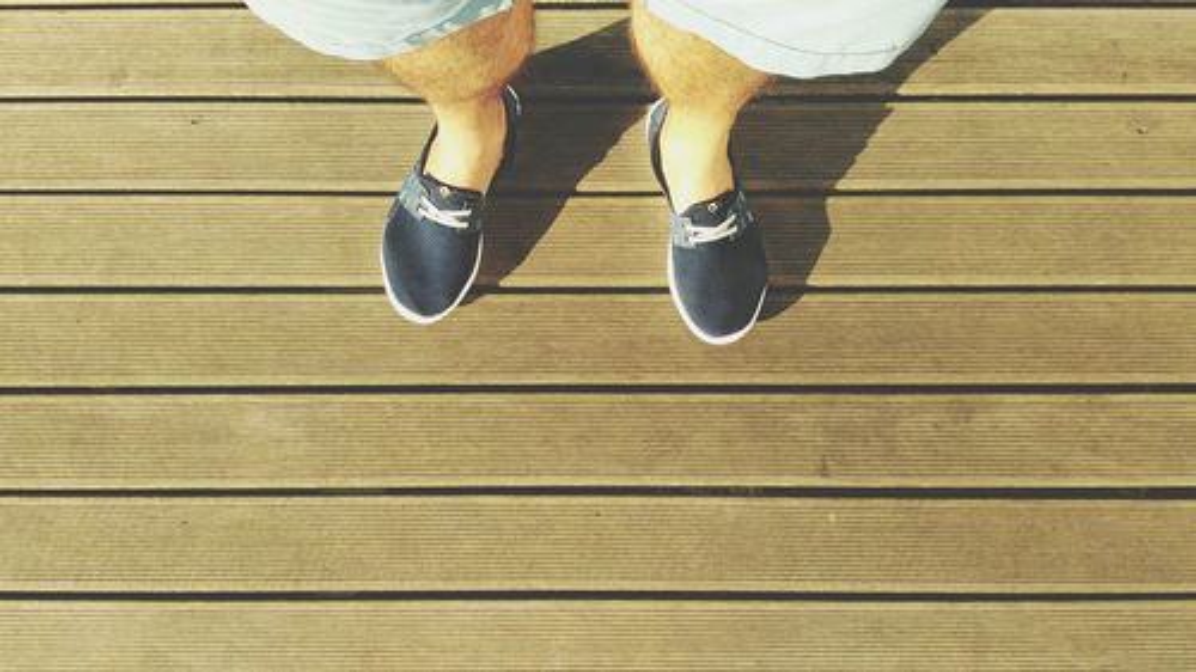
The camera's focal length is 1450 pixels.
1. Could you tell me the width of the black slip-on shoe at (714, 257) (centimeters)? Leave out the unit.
10.7
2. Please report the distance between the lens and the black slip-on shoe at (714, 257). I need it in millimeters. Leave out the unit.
1587
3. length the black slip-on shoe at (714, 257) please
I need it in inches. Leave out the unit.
10.6
